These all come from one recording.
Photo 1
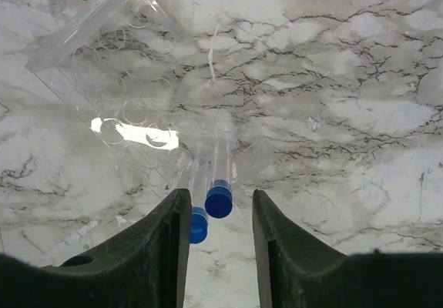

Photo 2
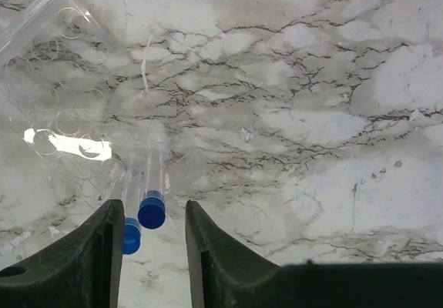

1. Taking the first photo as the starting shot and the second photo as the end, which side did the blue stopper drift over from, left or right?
Right.
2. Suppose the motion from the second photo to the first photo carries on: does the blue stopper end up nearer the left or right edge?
Right.
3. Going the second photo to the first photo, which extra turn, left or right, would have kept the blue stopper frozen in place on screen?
Right.
